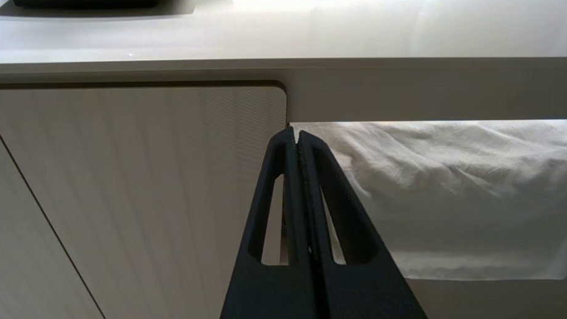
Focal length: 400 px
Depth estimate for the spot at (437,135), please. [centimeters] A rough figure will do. About 87 centimeters.
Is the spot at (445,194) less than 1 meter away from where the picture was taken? yep
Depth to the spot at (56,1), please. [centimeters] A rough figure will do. Close to 60 centimeters.
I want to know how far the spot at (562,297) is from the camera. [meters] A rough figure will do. Estimated at 0.99 meters.
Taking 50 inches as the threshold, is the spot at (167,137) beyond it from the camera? nope
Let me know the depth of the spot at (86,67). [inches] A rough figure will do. Around 19 inches.
